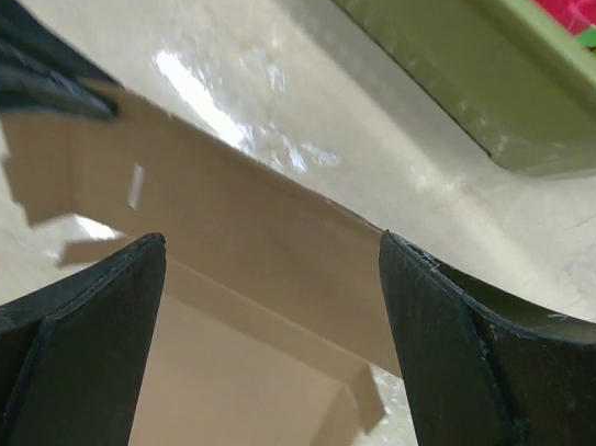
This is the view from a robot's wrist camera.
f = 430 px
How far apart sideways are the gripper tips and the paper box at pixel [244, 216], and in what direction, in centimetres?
The TCP must translate sideways to align with the paper box at pixel [244, 216], by 1.4 cm to the left.
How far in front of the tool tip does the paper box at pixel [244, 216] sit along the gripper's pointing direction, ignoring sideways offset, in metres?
In the gripper's forward direction, the gap from the tips to the paper box at pixel [244, 216] measures 0.048 m.
